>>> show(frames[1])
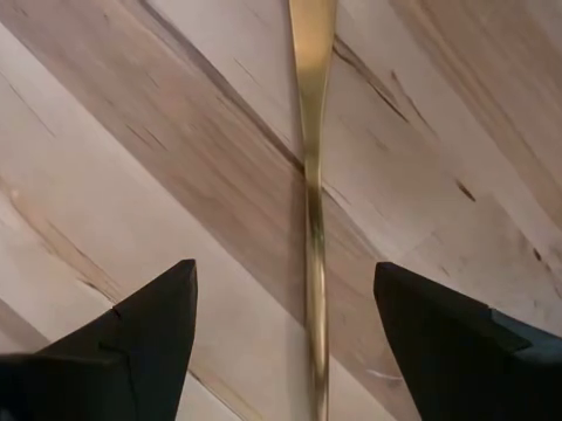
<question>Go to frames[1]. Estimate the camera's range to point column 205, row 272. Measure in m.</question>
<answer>About 0.149 metres</answer>
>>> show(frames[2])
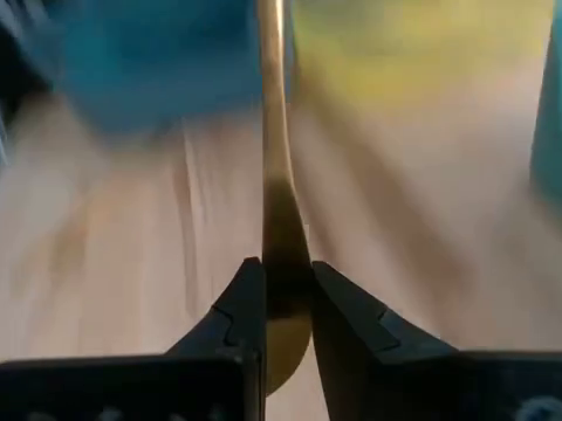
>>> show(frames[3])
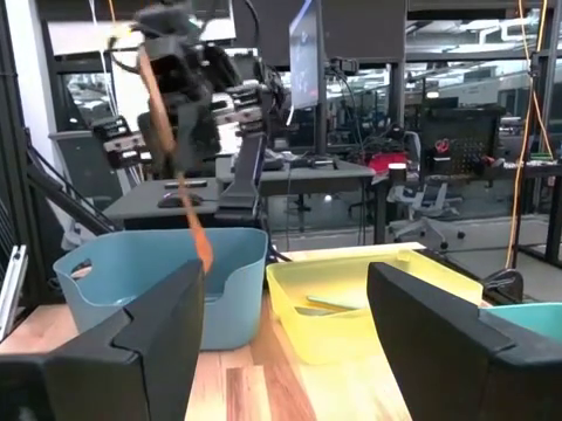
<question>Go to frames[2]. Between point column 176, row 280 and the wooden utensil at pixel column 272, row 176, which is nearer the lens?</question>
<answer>The wooden utensil at pixel column 272, row 176</answer>
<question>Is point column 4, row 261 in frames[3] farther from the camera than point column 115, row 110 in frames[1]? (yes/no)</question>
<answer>Yes</answer>
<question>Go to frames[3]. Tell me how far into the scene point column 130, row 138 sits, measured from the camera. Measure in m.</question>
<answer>About 0.387 metres</answer>
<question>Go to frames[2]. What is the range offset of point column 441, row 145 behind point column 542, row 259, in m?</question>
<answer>About 0.080 metres</answer>
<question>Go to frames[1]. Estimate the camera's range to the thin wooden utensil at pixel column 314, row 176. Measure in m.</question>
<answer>About 0.137 metres</answer>
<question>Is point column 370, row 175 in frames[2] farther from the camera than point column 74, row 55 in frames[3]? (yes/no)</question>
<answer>No</answer>
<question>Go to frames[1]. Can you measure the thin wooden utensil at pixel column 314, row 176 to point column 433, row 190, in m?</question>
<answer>About 0.043 metres</answer>
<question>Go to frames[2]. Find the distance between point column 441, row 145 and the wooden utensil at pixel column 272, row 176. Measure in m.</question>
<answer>About 0.264 metres</answer>
